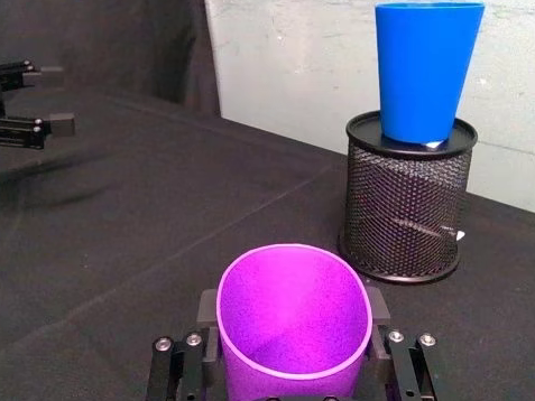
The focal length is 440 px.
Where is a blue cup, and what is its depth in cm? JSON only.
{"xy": [424, 39], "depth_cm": 24.9}
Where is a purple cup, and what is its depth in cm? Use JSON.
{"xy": [293, 302], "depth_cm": 17.1}
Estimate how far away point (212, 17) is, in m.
1.038
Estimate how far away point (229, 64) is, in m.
1.050
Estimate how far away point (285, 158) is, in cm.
51.0
